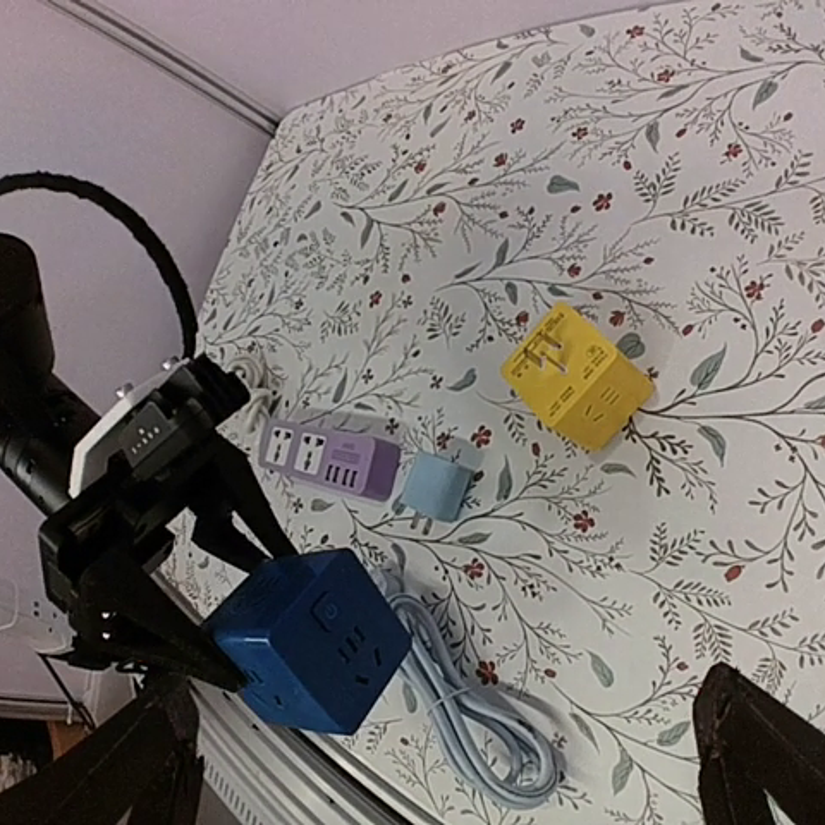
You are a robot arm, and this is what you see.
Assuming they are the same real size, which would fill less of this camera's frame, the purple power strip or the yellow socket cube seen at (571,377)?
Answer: the purple power strip
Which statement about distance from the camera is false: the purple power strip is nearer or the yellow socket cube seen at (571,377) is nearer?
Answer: the purple power strip is nearer
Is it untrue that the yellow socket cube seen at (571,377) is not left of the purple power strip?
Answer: no
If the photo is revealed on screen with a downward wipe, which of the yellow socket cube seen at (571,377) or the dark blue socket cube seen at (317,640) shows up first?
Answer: the yellow socket cube
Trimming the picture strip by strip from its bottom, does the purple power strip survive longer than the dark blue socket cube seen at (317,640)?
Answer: yes
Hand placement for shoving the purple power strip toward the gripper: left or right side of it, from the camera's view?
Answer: left
